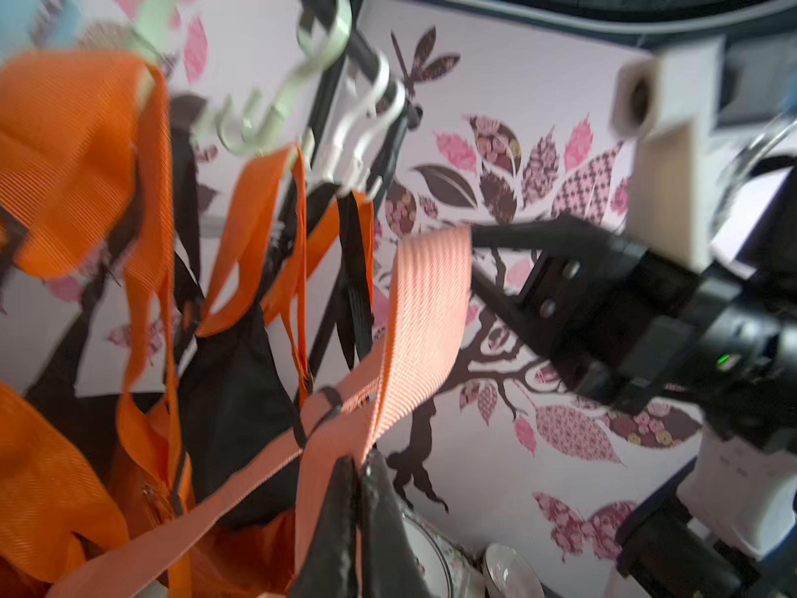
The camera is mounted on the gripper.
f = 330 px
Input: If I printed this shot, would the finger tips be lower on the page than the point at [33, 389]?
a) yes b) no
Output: a
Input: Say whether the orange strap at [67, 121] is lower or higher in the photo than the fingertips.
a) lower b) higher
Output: b
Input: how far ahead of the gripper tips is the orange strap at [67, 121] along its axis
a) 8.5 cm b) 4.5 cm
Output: a
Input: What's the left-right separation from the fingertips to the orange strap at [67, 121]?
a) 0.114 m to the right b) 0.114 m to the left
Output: b
